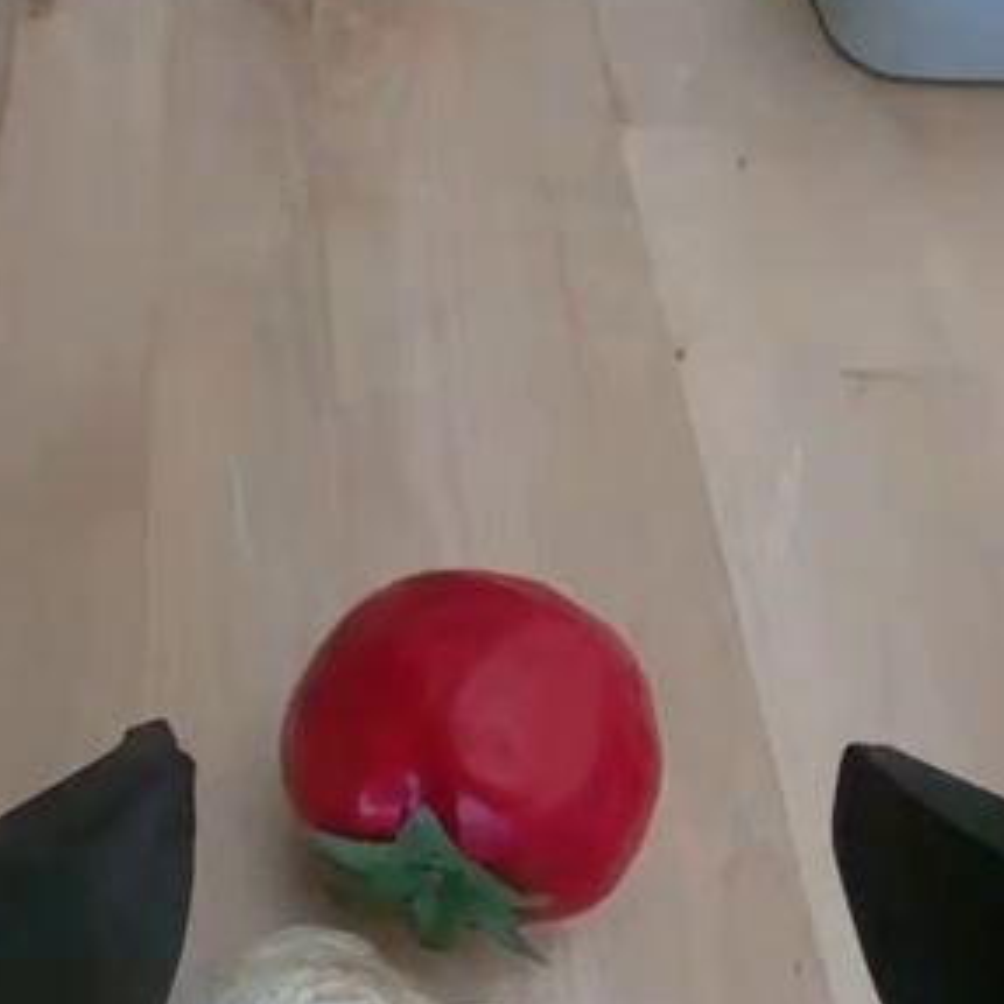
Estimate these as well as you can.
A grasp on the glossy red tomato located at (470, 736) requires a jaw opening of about 6.5 cm.
